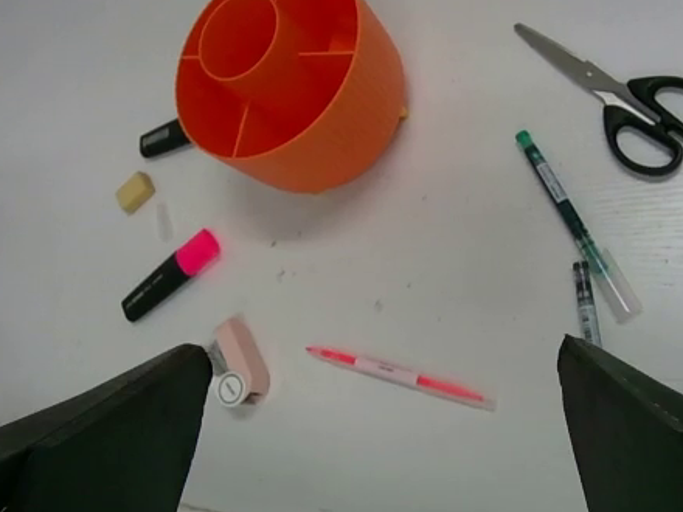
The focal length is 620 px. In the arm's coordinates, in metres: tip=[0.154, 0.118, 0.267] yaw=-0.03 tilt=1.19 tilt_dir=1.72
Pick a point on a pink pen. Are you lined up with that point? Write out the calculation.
Pink pen: at (367, 365)
Where the gripper would land if it went straight down: (568, 411)
Gap right in the picture ≈ -0.132 m
Gap up in the picture ≈ 0.035 m
Picture right, in the arm's axes = (cos(yaw), sin(yaw)) = (cos(-0.03), sin(-0.03)) = (1.000, -0.030)
Picture up, in the arm's axes = (-sin(yaw), cos(yaw)) = (0.030, 1.000)
Move = gap right · picture right + gap up · picture up = -0.132 · (1.000, -0.030) + 0.035 · (0.030, 1.000) = (-0.131, 0.039) m
New position = tip + move = (0.154, 0.118) + (-0.131, 0.039) = (0.023, 0.157) m
Length of the move = √((-0.131)² + 0.039²) = 0.137 m
Lined up (within 0.02 m)? 0.137 ≥ 0.02, so no
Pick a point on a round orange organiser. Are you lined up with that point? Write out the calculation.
Round orange organiser: at (292, 70)
Where the gripper would land if it went straight down: (568, 411)
Gap right in the picture ≈ -0.133 m
Gap up in the picture ≈ 0.207 m
Picture right, in the arm's axes = (cos(yaw), sin(yaw)) = (cos(-0.03), sin(-0.03)) = (1.000, -0.030)
Picture up, in the arm's axes = (-sin(yaw), cos(yaw)) = (0.030, 1.000)
Move = gap right · picture right + gap up · picture up = -0.133 · (1.000, -0.030) + 0.207 · (0.030, 1.000) = (-0.127, 0.211) m
New position = tip + move = (0.154, 0.118) + (-0.127, 0.211) = (0.027, 0.329) m
Length of the move = √((-0.127)² + 0.211²) = 0.246 m
Lined up (within 0.02 m)? 0.246 ≥ 0.02, so no
